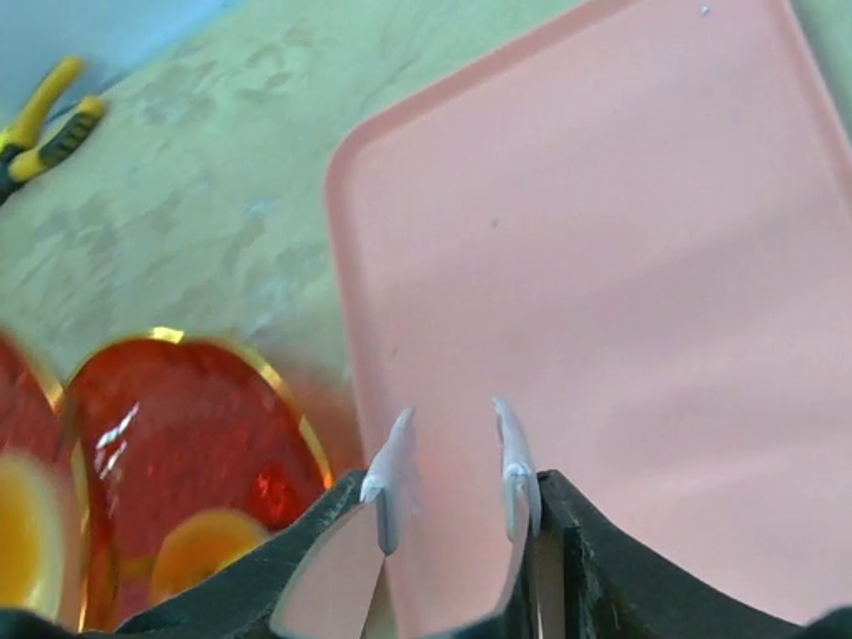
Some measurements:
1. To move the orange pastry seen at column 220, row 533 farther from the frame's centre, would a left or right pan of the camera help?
right
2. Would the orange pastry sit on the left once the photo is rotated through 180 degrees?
no
